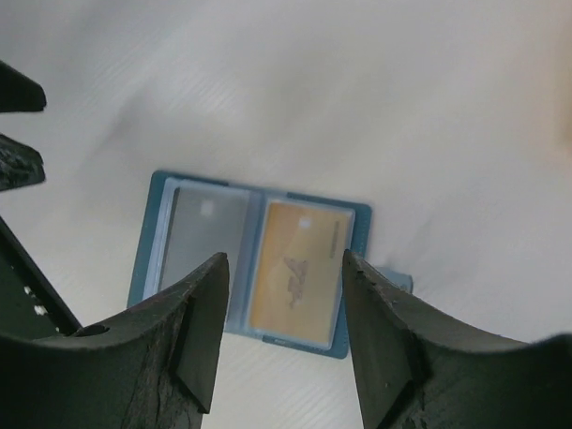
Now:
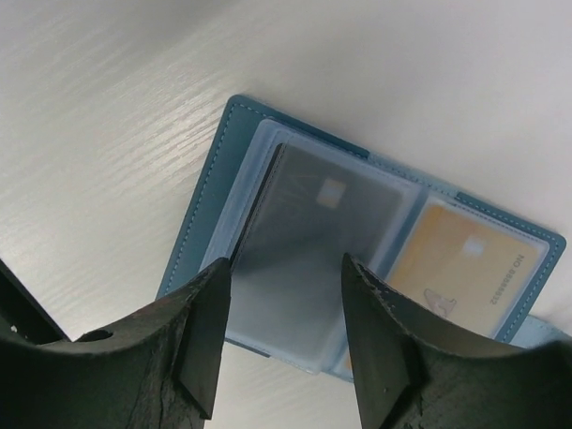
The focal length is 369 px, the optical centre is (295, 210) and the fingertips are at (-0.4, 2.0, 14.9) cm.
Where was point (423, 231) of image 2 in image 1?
[270, 220]
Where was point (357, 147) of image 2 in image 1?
[221, 182]
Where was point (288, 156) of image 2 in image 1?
[181, 194]
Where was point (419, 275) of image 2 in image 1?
[277, 249]
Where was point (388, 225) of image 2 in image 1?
[247, 221]
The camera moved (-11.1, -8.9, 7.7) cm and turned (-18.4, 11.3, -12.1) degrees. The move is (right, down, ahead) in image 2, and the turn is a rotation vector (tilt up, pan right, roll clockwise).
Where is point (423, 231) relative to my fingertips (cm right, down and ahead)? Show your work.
Match in image 1: (270, 220)
Lens distortion: small
Without the rotation = (270, 220) rotated by (18.4, -11.3, 12.1) degrees = (203, 83)
Shift in x = 203 - 423 = -220 px
Pixels from centre = 203 - 295 = -92 px
Depth = (focal length * move right - pixels from centre * move ahead) / shift = (369 * (-11.1) - (-92) * 7.7) / (-220) = (-4095.9 - (-708.4)) / (-220) = -3387.5 / (-220) = 15.4 cm
Right of the camera = (x - centre x) * depth / focal length = (423 - 295) * 15.4 / 369 = 5.3 cm
Down from the camera = (y - centre y) * depth / focal length = (231 - 210) * 15.4 / 369 = 0.9 cm
From the fingertips = (right, down, depth) - fingertips = (5.3, 0.9, 15.4) - (-0.4, 2.0, 14.9) = (5.7, -1.1, 0.5) cm
Between the fingers? no
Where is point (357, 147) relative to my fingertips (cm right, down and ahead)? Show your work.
Match in image 1: (221, 182)
Lens distortion: small
Without the rotation = (221, 182) rotated by (18.4, -11.3, 12.1) degrees = (153, 23)
Shift in x = 153 - 357 = -204 px
Pixels from centre = 153 - 295 = -142 px
Depth = (focal length * move right - pixels from centre * move ahead) / shift = (369 * (-11.1) - (-142) * 7.7) / (-204) = (-4095.9 - (-1093.4)) / (-204) = -3002.5 / (-204) = 14.7 cm
Right of the camera = (x - centre x) * depth / focal length = (357 - 295) * 14.7 / 369 = 2.5 cm
Down from the camera = (y - centre y) * depth / focal length = (147 - 210) * 14.7 / 369 = -2.5 cm
From the fingertips = (right, down, depth) - fingertips = (2.5, -2.5, 14.7) - (-0.4, 2.0, 14.9) = (2.9, -4.5, -0.2) cm
Between the fingers? no
